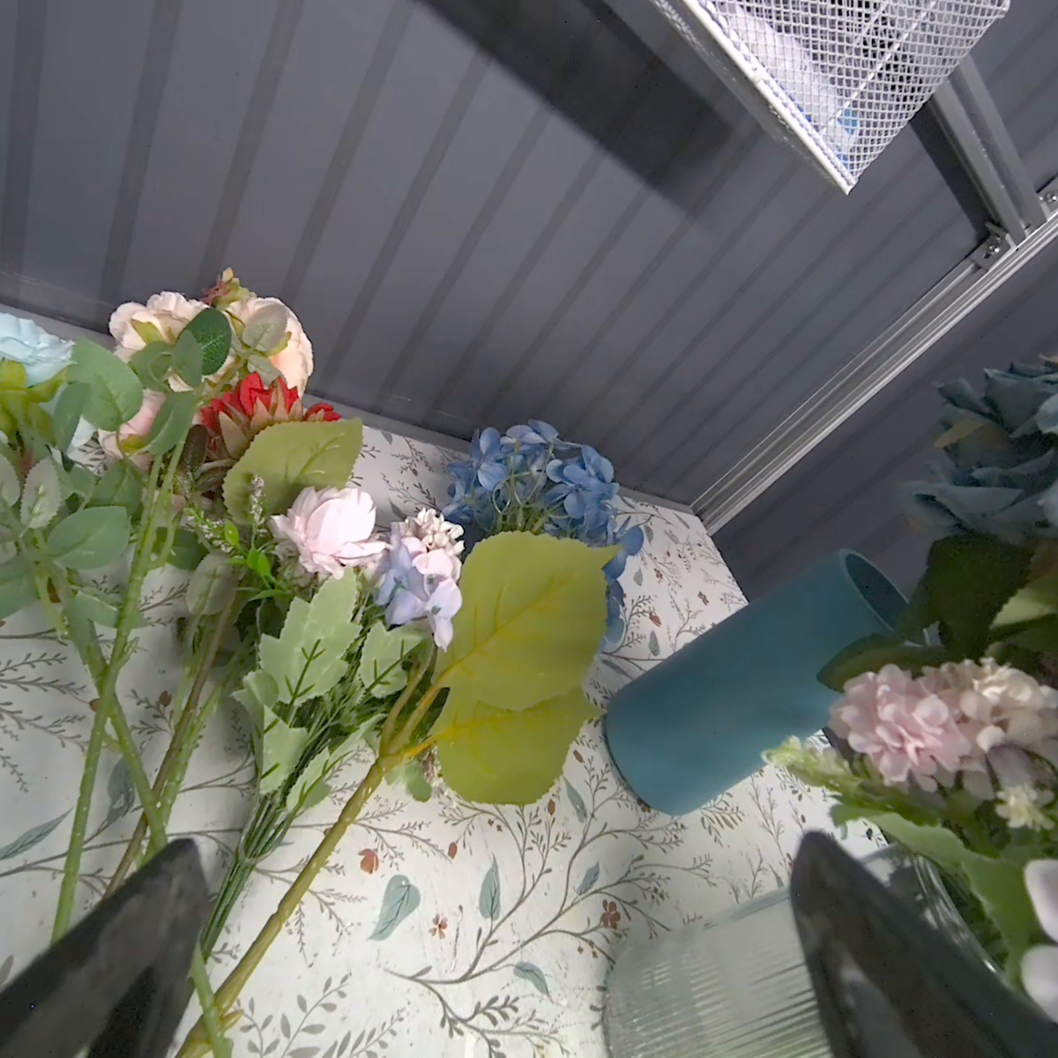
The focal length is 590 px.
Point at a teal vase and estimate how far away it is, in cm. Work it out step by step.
Location: (739, 676)
Opposite edges: (620, 775), (898, 588)
Apparent size = √((898 - 620)² + (775 - 588)²) = 335 px
Real size ≈ 22.3 cm
Depth = focal length × real size / apparent size = 590 × 22.3 / 335 = 39.3 cm
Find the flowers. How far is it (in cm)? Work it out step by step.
Location: (329, 531)
Opposite edges: (313, 486), (341, 574)
Apparent size = √((341 - 313)² + (574 - 486)²) = 92 px
Real size ≈ 4.4 cm
Depth = focal length × real size / apparent size = 590 × 4.4 / 92 = 28.2 cm
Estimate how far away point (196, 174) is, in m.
0.391
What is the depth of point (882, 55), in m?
0.340
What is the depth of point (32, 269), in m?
0.405
